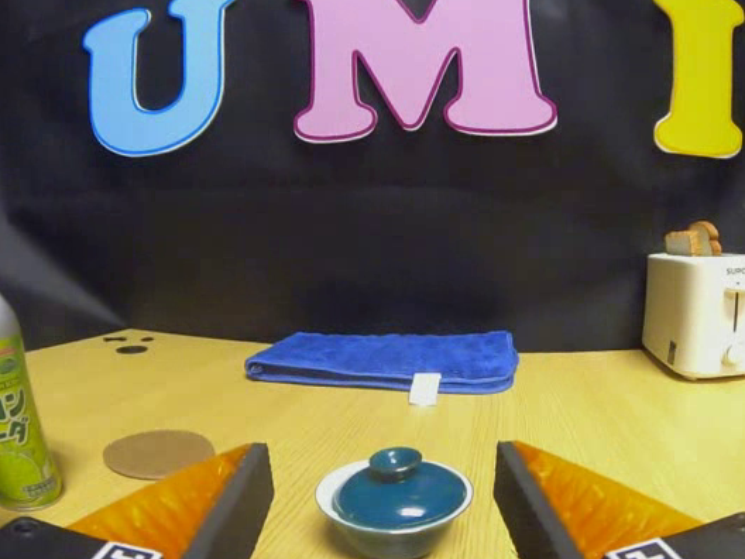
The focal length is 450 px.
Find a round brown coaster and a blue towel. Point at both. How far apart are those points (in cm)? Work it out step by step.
Round brown coaster: at (151, 453), depth ≈ 32.4 cm
Blue towel: at (371, 362), depth ≈ 60.4 cm
Offset in the image plane ≈ 19.0 cm
Depth offset = 60.4 − 32.4 = 28.0 cm
Straight-line distance = √(offset in the image plane² + depth offset²) = √(19.0² + 28.0²) = 33.8 cm
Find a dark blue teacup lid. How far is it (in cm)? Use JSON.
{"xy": [402, 491], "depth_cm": 20.5}
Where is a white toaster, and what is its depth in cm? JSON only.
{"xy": [703, 291], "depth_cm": 44.6}
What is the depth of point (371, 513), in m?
0.194
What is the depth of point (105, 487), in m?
0.256
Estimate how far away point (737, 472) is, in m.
0.236
